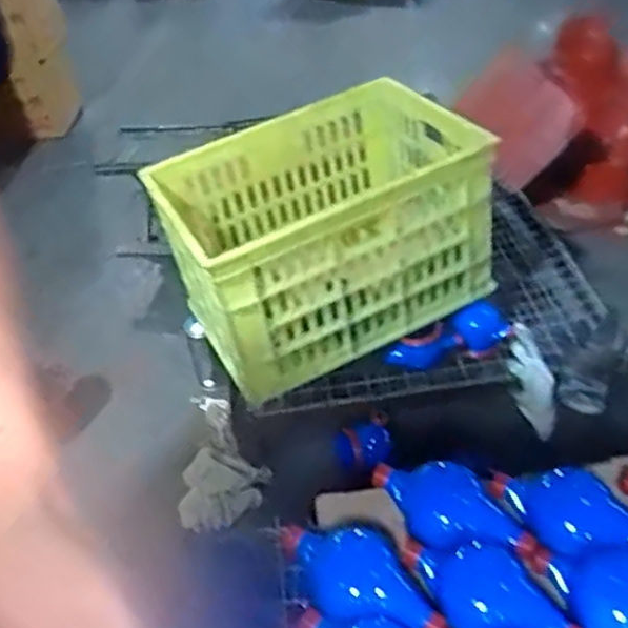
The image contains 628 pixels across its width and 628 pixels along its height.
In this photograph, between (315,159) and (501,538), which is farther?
(315,159)

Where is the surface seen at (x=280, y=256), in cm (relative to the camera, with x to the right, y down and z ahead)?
(-5.0, -8.5, 106.6)

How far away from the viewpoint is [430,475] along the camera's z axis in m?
0.722

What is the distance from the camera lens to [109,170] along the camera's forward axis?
6.152 ft

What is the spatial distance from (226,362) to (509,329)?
494mm

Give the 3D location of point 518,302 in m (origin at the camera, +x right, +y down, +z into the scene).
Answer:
(0.395, -0.023, 1.424)

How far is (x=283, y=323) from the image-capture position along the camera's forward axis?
3.824 ft

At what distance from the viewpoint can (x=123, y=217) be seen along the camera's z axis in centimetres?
196.3

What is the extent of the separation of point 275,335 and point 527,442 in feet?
1.548

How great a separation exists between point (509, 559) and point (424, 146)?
33.09 inches

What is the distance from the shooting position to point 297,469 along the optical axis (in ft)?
4.153

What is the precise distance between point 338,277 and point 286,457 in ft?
1.119

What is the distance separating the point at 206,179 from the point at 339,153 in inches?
10.92

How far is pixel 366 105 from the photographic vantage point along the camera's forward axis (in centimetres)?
138.2

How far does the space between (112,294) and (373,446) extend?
96.4cm

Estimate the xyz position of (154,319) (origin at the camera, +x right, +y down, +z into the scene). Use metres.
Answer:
(-0.385, 0.012, 1.741)

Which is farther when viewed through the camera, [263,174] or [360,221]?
[263,174]

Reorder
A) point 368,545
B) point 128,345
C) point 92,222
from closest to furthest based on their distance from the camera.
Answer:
point 368,545
point 128,345
point 92,222

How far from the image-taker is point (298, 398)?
52.53 inches

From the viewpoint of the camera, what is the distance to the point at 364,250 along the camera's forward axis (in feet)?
3.786

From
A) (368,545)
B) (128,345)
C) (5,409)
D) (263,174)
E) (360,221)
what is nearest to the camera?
(5,409)

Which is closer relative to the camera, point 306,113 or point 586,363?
point 586,363

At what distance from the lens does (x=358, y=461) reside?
1.202 meters
